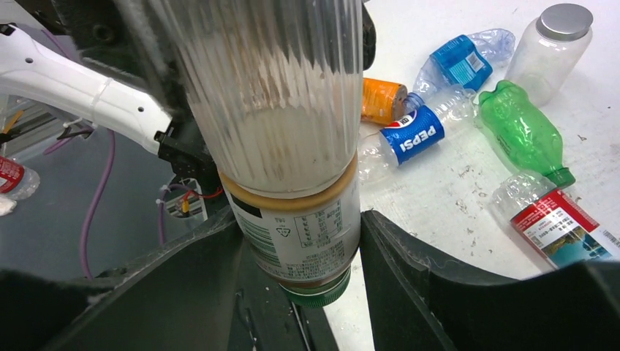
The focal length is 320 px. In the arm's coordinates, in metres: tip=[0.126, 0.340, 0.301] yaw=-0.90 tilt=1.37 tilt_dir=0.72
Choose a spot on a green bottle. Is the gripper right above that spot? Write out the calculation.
Green bottle: pixel (528, 137)
Where the gripper would land: (301, 213)
Gap right in the image: about 0.231 m
Gap up in the image: about 0.177 m
Image right, in the arm's axes = (cos(yaw), sin(yaw)) = (cos(-0.90), sin(-0.90)) = (0.622, -0.783)
Image up, in the arm's axes = (-sin(yaw), cos(yaw)) = (0.783, 0.622)
Move = gap right * image right + gap up * image up = 0.231 * (0.622, -0.783) + 0.177 * (0.783, 0.622) = (0.282, -0.071) m
New position = tip + move = (0.126, 0.340) + (0.282, -0.071) = (0.408, 0.269) m
Length of the move = sqrt(0.282^2 + (-0.071)^2) = 0.291 m
Lined up (within 0.02 m)? 0.291 >= 0.02, so no
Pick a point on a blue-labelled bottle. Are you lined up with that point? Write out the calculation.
Blue-labelled bottle: pixel (386, 149)
Where the gripper would land: (301, 213)
Gap right in the image: about 0.056 m
Gap up in the image: about 0.189 m
Image right, in the arm's axes = (cos(yaw), sin(yaw)) = (cos(-0.90), sin(-0.90)) = (0.622, -0.783)
Image up, in the arm's axes = (-sin(yaw), cos(yaw)) = (0.783, 0.622)
Move = gap right * image right + gap up * image up = 0.056 * (0.622, -0.783) + 0.189 * (0.783, 0.622) = (0.183, 0.074) m
New position = tip + move = (0.126, 0.340) + (0.183, 0.074) = (0.309, 0.414) m
Length of the move = sqrt(0.183^2 + 0.074^2) = 0.197 m
Lined up (within 0.02 m)? 0.197 >= 0.02, so no
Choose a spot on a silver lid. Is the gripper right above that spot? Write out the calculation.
Silver lid: pixel (564, 21)
Where the gripper would land: (301, 213)
Gap right in the image: about 0.274 m
Gap up in the image: about 0.281 m
Image right, in the arm's axes = (cos(yaw), sin(yaw)) = (cos(-0.90), sin(-0.90)) = (0.622, -0.783)
Image up, in the arm's axes = (-sin(yaw), cos(yaw)) = (0.783, 0.622)
Move = gap right * image right + gap up * image up = 0.274 * (0.622, -0.783) + 0.281 * (0.783, 0.622) = (0.390, -0.040) m
New position = tip + move = (0.126, 0.340) + (0.390, -0.040) = (0.516, 0.300) m
Length of the move = sqrt(0.390^2 + (-0.040)^2) = 0.392 m
Lined up (within 0.02 m)? 0.392 >= 0.02, so no
